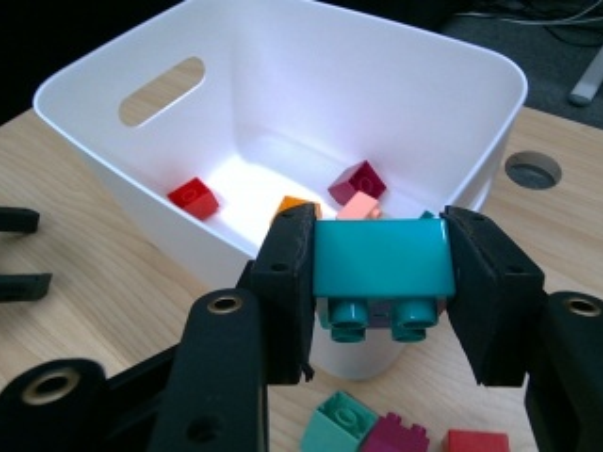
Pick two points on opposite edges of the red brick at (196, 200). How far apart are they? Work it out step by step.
Actual size ≈ 3.9 cm
Edge pixels: (182, 186), (211, 216)
Size in pixels = √((211 - 182)² + (216 - 186)²) = 42 px
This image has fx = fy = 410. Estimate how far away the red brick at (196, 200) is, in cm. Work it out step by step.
Distance from the camera = focal length · actual size / size in pixels = 410 · 3.9 / 42 = 38.1 cm
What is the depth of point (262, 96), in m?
0.383
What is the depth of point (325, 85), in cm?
33.6
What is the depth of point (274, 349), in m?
0.080
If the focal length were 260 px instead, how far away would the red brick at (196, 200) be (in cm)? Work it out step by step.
Distance from the camera = focal length · actual size / size in pixels = 260 · 3.9 / 42 = 24.1 cm
